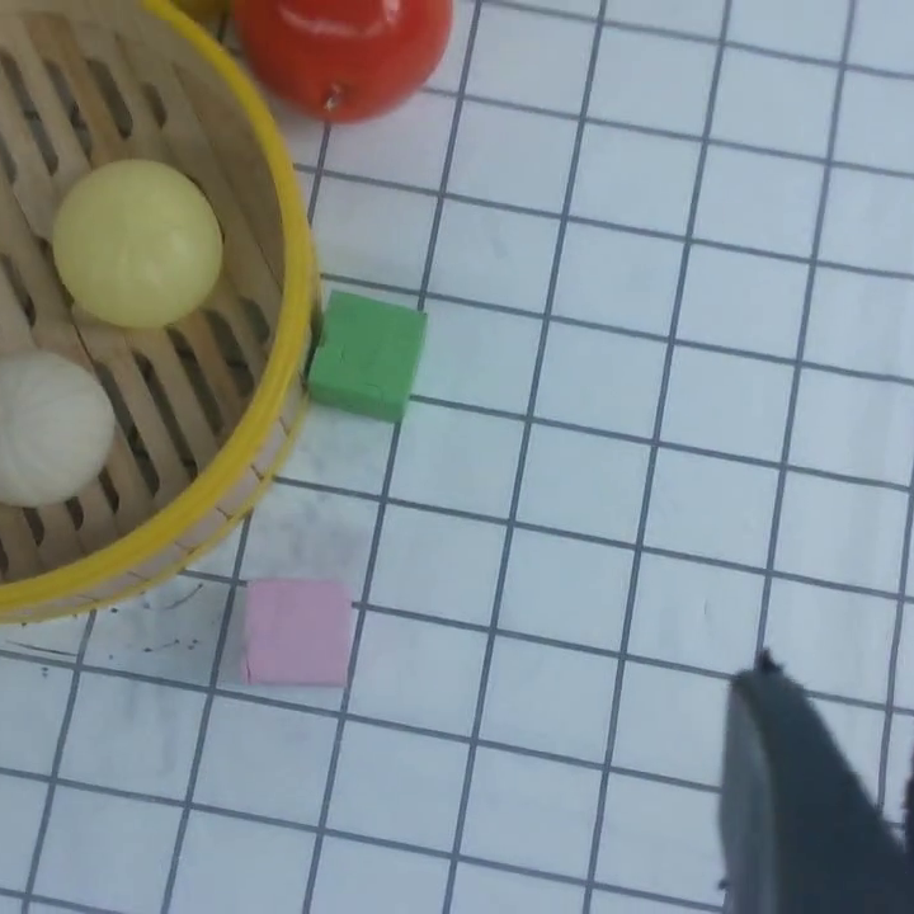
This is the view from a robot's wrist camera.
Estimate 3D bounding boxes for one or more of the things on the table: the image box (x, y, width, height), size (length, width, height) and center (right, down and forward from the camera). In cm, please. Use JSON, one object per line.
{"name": "green block", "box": [308, 292, 119, 131], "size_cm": [3.8, 3.6, 3.4], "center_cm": [-3.2, -3.4, 42.0]}

